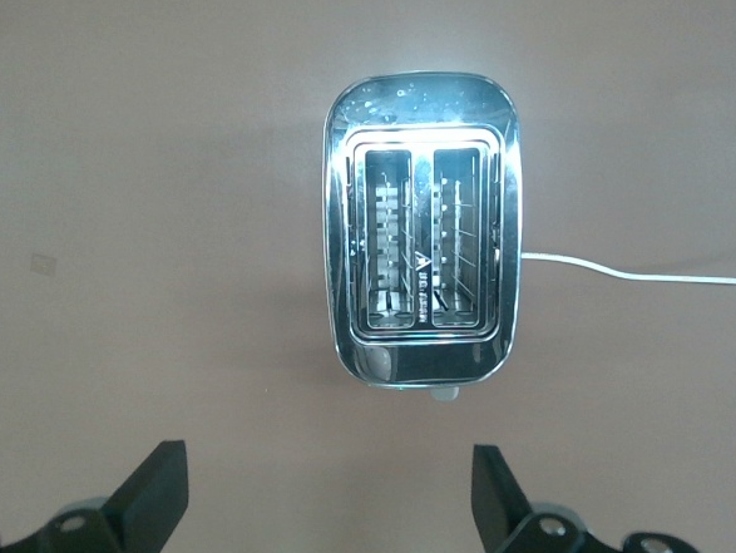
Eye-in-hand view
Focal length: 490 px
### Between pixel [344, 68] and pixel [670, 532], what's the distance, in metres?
Close to 0.701 metres.

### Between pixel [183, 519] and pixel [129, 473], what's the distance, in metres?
Close to 0.092 metres.

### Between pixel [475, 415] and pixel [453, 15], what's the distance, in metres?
Close to 0.461 metres.

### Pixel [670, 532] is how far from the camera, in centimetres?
Pixel [670, 532] sits about 61.7 centimetres away.

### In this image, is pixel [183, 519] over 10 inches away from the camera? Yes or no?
Yes.

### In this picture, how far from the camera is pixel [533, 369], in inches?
The depth is 23.1 inches.

